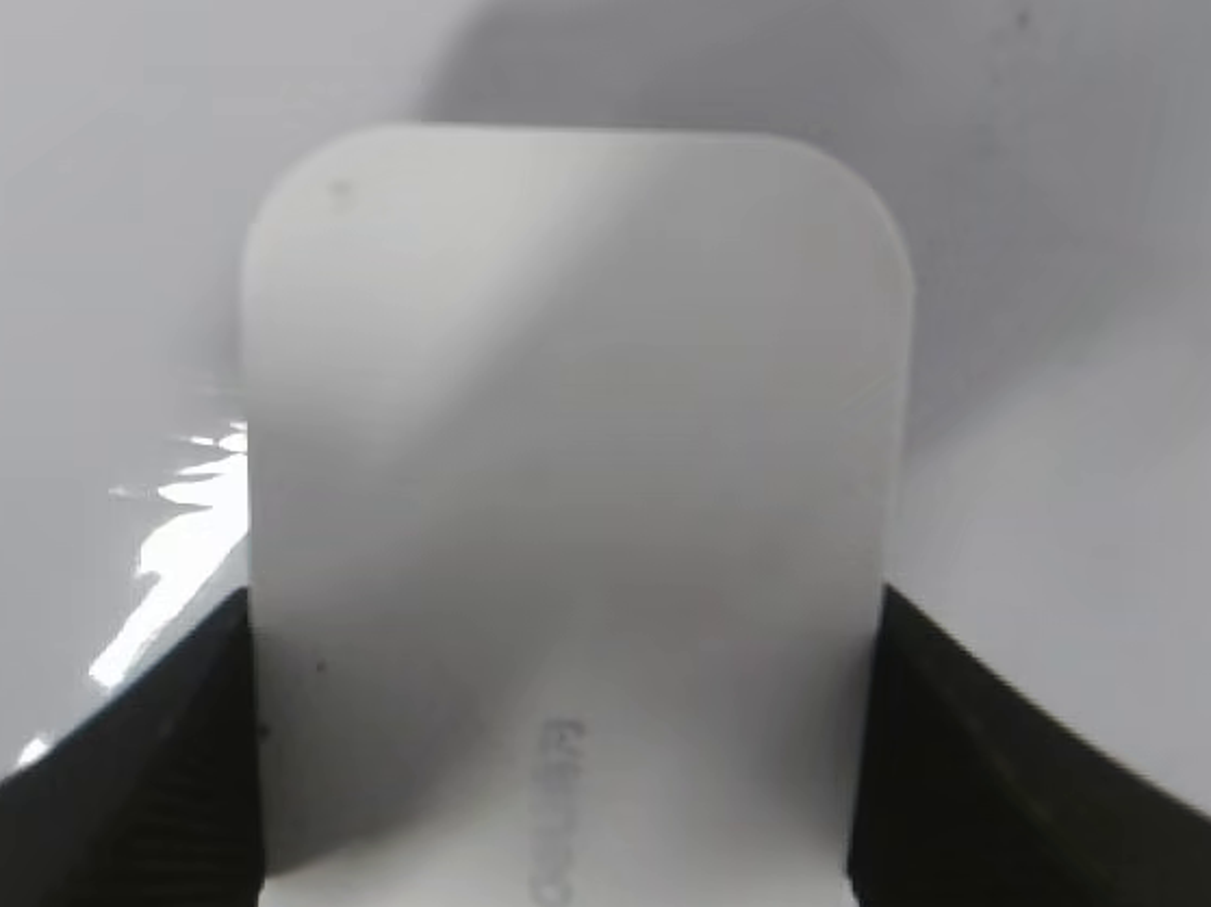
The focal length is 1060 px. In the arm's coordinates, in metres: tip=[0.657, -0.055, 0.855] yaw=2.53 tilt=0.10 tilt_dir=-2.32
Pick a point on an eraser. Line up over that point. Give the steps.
Eraser: pixel (571, 489)
Spot straight below the gripper: (554, 650)
Error right in the image ≈ 0.000 m
Error up in the image ≈ 0.026 m
Image right, in the arm's axes = (cos(yaw), sin(yaw)) = (cos(2.53), sin(2.53)) = (-0.819, 0.574)
Image up, in the arm's axes = (-sin(yaw), cos(yaw)) = (-0.574, -0.819)
Move = error right * image right + error up * image up = 0.000 * (-0.819, 0.574) + 0.026 * (-0.574, -0.819) = (-0.015, -0.021) m
New position = tip + move = (0.657, -0.055) + (-0.015, -0.021) = (0.642, -0.076) m
Length of the move = sqrt((-0.015)^2 + (-0.021)^2) = 0.026 m
Lined up to begin with (within 0.02 m)? 0.026 >= 0.02, so no
